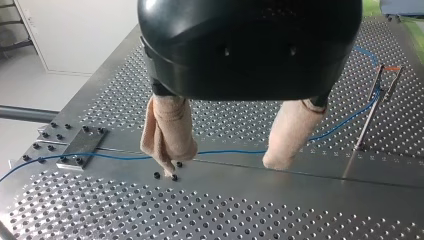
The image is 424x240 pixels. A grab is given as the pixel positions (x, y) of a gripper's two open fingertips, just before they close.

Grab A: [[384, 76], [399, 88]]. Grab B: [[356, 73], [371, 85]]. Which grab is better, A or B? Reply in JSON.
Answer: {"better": "A", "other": "finger_hits_object"}

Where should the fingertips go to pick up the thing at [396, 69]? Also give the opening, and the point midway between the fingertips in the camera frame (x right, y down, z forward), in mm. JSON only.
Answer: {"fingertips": [[360, 87], [401, 78]], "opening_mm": 72, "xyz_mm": [245, -69, 451]}

